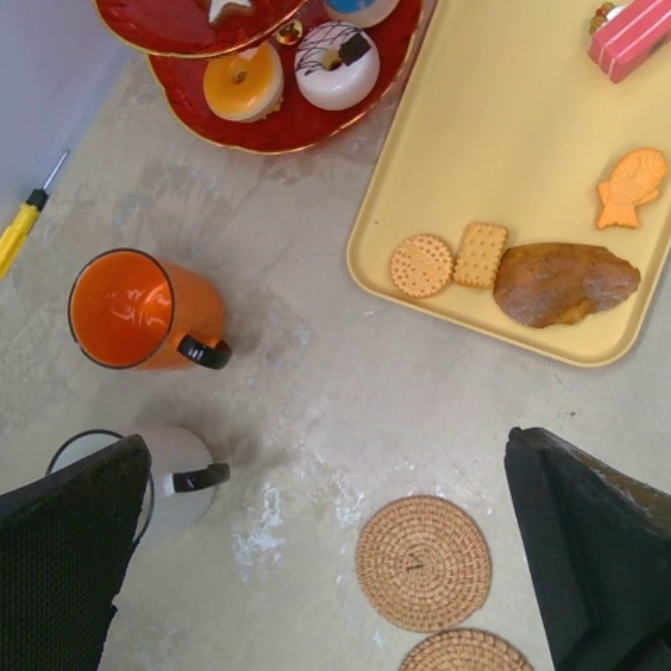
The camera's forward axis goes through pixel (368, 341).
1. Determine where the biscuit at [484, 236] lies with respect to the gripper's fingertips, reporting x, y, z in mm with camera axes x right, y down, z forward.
(93, -102, 294)
